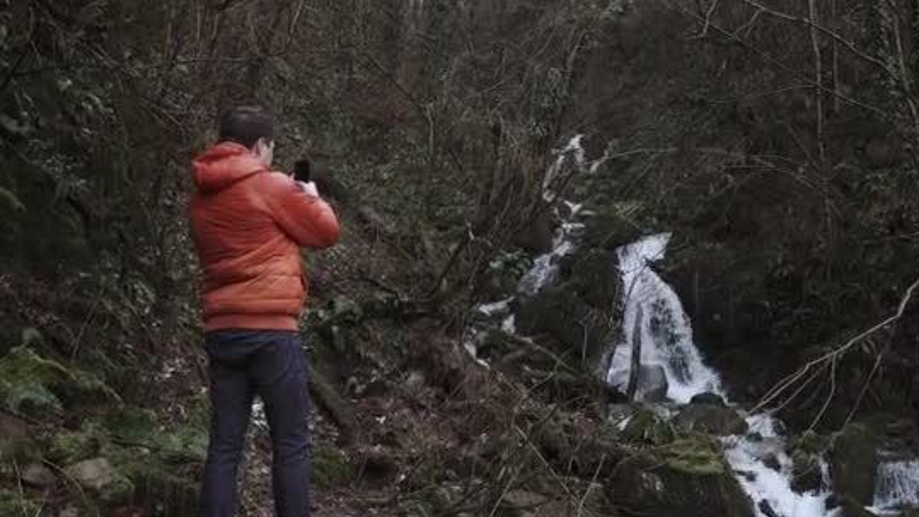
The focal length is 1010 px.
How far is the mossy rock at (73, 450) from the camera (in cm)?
444.1
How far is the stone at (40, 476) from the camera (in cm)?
416.4
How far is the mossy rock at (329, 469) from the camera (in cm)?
642.2
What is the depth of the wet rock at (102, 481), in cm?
430.5
